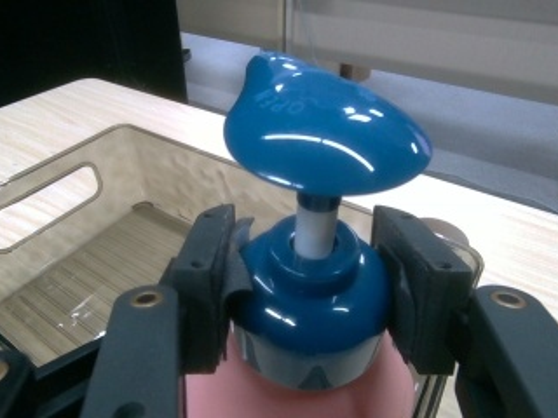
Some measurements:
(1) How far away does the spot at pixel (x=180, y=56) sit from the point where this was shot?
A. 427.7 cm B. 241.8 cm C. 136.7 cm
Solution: C.
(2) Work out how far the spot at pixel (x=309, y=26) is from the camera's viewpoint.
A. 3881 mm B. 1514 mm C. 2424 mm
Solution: B.
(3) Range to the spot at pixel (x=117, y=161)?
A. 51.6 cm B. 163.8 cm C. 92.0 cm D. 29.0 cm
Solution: D.
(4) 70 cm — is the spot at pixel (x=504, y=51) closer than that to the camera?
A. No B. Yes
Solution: A.
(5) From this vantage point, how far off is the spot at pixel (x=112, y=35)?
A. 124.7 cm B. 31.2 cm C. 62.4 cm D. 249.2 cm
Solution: A.
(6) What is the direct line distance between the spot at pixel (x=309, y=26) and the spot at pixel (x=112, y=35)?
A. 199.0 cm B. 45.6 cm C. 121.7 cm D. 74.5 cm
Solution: D.
